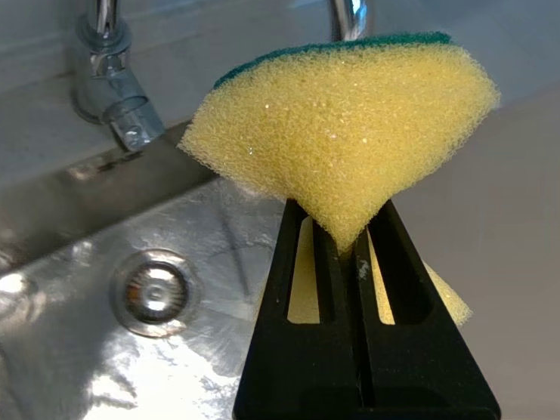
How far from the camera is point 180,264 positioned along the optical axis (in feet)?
2.128

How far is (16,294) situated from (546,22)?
2.124 ft

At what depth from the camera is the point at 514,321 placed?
0.643 m

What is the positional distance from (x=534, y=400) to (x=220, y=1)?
2.050ft

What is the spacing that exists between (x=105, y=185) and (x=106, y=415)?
0.260 meters

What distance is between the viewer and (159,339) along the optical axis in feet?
2.008

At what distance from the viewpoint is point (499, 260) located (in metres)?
0.630

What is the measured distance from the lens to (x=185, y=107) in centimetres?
48.3

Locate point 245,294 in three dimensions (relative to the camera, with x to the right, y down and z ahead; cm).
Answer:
(-4.7, 11.4, 67.3)

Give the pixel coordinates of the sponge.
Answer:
[340,125]

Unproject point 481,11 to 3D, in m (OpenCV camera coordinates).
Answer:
(0.217, -0.214, 0.512)

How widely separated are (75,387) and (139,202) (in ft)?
0.732

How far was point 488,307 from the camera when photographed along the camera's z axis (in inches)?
26.14

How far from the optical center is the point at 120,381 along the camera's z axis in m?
0.580

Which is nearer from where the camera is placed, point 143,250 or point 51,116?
point 51,116

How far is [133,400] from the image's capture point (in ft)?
1.895

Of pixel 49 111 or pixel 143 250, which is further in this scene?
pixel 143 250
